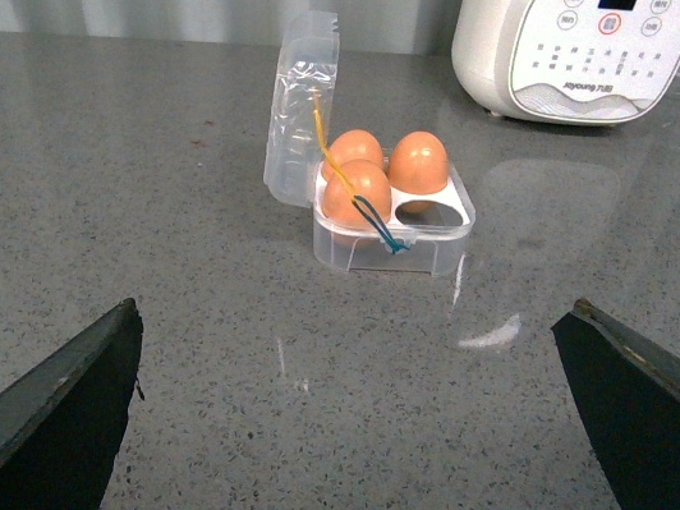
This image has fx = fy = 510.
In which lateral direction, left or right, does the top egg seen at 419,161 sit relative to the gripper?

right

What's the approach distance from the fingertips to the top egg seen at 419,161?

~9in

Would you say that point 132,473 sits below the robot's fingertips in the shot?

yes

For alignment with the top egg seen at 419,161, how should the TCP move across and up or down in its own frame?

3in to the right and 3in down

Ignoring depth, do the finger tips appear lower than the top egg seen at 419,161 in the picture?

yes

